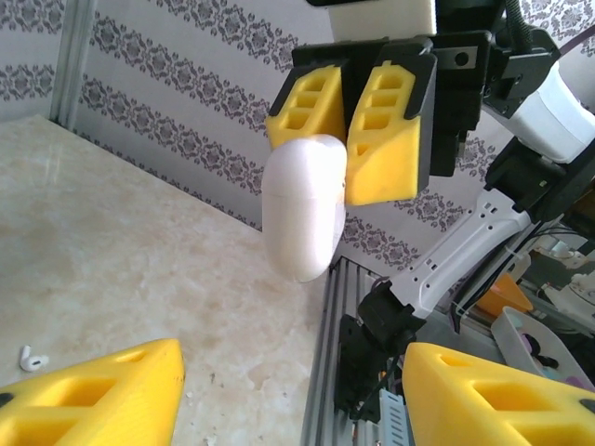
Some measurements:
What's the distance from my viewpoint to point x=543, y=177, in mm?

Estimated at 432 mm.

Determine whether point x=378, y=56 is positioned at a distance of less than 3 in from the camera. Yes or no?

No.

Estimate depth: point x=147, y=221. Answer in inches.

Around 25.7 in.

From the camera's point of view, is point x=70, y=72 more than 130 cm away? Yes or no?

No.

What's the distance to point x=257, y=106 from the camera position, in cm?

Roughly 76.3 cm from the viewpoint.

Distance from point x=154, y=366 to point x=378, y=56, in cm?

I'd say 15.3 cm.

